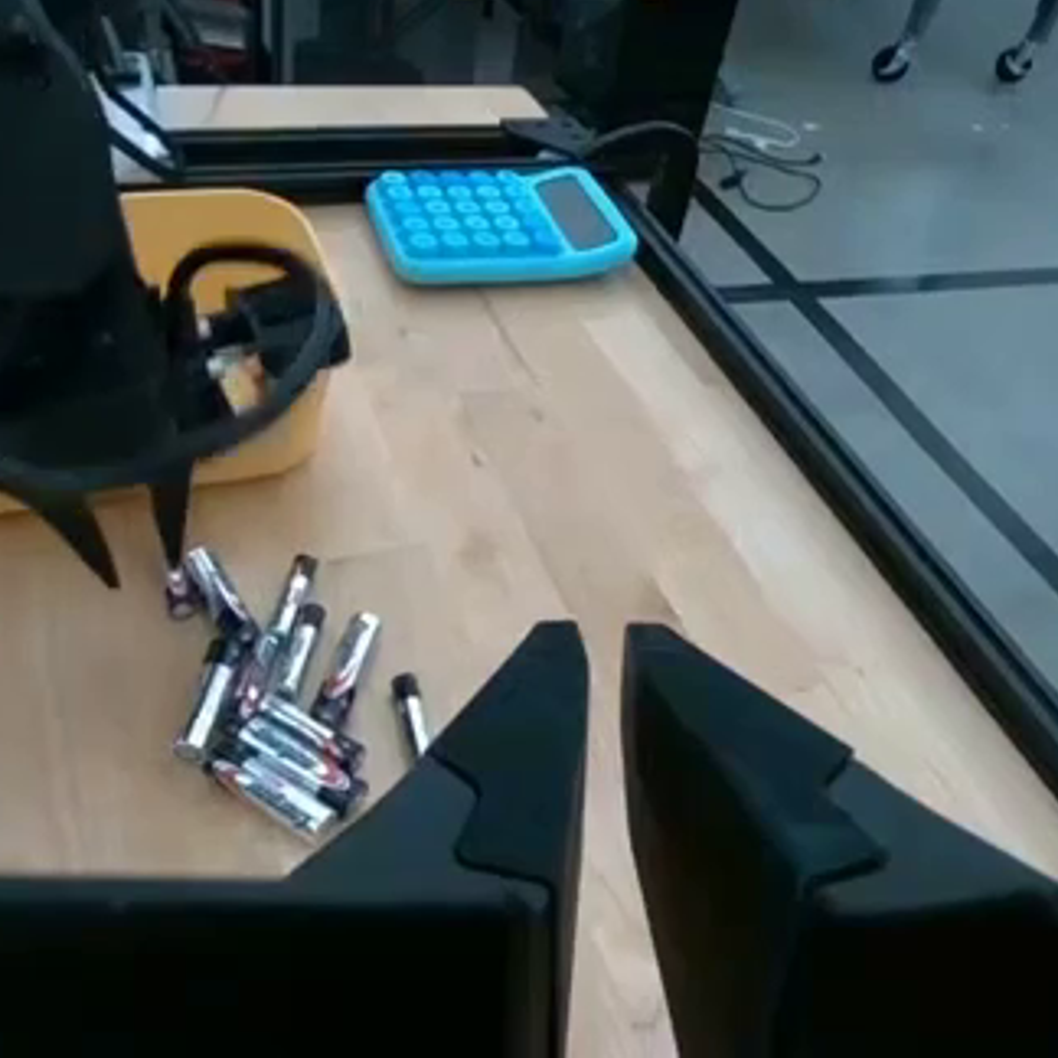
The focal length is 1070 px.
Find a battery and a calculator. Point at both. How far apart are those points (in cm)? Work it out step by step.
Battery: at (357, 644), depth ≈ 41.3 cm
Calculator: at (475, 226), depth ≈ 65.0 cm
Gap in the image plane ≈ 22.2 cm
Depth gap = 65.0 - 41.3 = 23.7 cm
Total distance = sqrt(gap in the image plane^2 + depth gap^2) = sqrt(22.2^2 + 23.7^2) = 32.5 cm
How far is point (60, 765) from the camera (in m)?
0.370
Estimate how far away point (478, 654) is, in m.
0.431
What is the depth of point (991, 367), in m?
2.278
